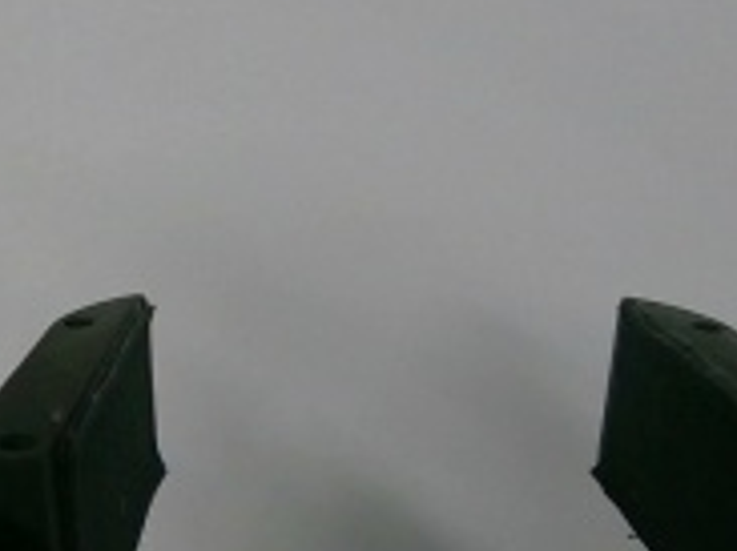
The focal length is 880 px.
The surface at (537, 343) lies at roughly 15.1 cm from the camera.
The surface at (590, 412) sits 14.4 cm from the camera.
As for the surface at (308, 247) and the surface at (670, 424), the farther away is the surface at (308, 247).
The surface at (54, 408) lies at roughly 7.4 cm from the camera.
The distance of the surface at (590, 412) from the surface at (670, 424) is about 5.4 cm.
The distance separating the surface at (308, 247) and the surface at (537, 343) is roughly 4.4 cm.
